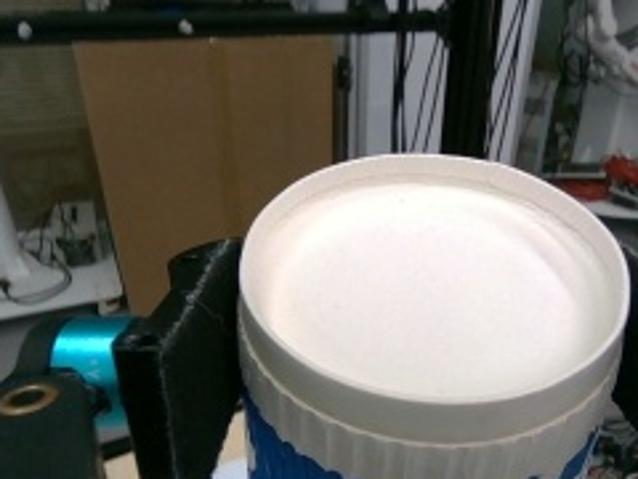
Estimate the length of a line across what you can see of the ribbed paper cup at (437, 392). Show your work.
Actual span ~ 5.4 cm
Endpoints: (248, 392), (607, 392)
Apparent span = 607 - 248 = 359 px
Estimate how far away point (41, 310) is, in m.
1.84
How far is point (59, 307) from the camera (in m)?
1.86
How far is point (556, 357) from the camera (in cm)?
8.3
